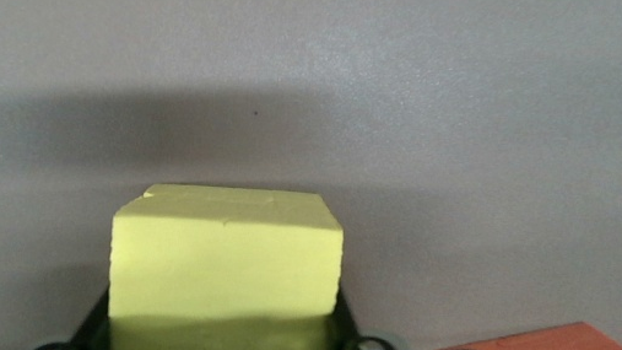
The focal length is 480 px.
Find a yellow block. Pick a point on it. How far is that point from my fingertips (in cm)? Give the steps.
Where the fingertips would meet: at (224, 299), depth ≈ 16.4 cm
Yellow block: at (226, 274), depth ≈ 12.9 cm
Ahead = object depth - fingertip depth = 12.9 - 16.4 = -3.5 cm
Right of the fingertips ≈ 0.3 cm
Down from the fingertips ≈ -1.9 cm
Distance = √(ahead² + right² + down²) = √((-3.5)² + 0.3² + (-1.9)²) = 4.0 cm
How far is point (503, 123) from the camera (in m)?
0.181
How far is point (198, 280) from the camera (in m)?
0.129
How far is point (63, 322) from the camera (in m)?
0.186
